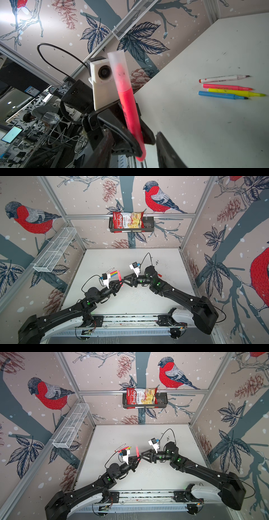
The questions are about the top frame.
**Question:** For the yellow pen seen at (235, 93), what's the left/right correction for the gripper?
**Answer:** right: 30.2 cm

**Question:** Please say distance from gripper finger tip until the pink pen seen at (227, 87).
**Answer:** 36.4 cm

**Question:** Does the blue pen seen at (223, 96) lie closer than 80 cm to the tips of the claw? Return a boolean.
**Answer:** true

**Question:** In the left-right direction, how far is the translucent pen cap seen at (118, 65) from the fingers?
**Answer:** left: 1.3 cm

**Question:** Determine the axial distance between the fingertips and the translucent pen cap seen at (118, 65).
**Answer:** 1.9 cm

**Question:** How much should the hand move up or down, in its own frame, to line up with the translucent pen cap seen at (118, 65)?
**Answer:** up: 6.2 cm

